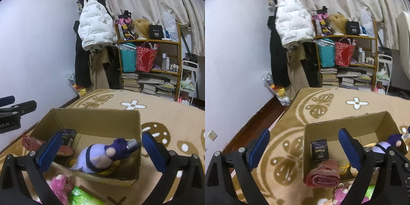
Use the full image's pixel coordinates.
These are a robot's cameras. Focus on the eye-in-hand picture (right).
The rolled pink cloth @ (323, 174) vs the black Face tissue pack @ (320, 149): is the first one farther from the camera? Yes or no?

No

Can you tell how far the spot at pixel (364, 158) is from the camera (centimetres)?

6.2 centimetres

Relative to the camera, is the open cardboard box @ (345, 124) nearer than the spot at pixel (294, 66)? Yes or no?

Yes

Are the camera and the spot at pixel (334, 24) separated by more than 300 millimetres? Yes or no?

Yes

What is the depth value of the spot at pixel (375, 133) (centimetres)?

27.4 centimetres

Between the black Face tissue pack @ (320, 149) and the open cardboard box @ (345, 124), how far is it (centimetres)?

10.0 centimetres

